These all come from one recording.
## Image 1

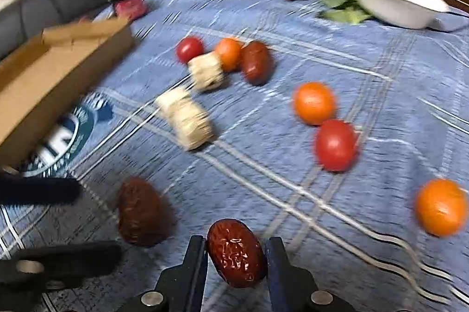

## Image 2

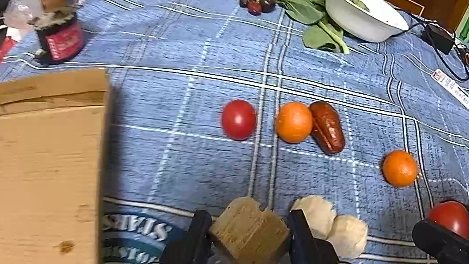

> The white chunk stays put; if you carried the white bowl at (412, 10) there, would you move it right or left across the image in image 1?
Left
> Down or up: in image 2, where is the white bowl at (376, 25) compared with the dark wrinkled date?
Up
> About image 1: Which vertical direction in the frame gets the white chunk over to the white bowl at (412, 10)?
Up
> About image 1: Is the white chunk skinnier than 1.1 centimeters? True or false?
False
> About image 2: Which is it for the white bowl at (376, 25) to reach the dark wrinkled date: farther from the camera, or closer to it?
Closer
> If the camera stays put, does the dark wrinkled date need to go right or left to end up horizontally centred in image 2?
Left
